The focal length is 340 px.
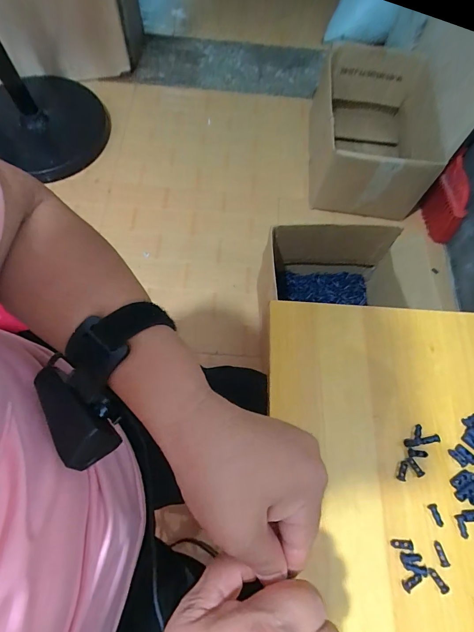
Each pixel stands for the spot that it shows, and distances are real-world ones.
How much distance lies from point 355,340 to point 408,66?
1.035 metres

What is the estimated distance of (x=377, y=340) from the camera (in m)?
0.332

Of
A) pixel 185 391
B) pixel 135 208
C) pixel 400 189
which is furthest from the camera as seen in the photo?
pixel 135 208

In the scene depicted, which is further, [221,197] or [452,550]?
[221,197]

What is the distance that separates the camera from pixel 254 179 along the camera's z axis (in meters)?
1.004

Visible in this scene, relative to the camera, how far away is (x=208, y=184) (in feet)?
3.191

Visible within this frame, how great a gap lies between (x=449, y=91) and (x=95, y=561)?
1135 mm

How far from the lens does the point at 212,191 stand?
0.968 metres

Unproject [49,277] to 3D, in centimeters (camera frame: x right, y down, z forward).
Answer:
(-11.8, -2.4, 21.5)

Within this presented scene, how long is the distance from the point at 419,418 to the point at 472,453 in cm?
5.0

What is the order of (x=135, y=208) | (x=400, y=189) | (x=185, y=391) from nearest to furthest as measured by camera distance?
(x=185, y=391) < (x=400, y=189) < (x=135, y=208)

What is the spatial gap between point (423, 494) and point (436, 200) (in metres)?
0.916

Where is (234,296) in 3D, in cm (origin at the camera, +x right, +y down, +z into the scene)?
(-0.7, -4.9, 86.2)

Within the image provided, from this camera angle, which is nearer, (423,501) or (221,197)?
(423,501)

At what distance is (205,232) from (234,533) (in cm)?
82.9

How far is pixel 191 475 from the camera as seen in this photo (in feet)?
0.571

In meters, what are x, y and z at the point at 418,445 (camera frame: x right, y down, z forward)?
(0.160, 0.114, 0.302)

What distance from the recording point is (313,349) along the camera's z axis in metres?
0.330

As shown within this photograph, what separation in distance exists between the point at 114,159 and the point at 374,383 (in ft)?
3.149

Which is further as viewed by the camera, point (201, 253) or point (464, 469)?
point (201, 253)

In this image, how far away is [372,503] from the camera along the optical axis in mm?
288

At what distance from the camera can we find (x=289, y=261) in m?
0.810

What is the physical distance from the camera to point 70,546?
212 millimetres
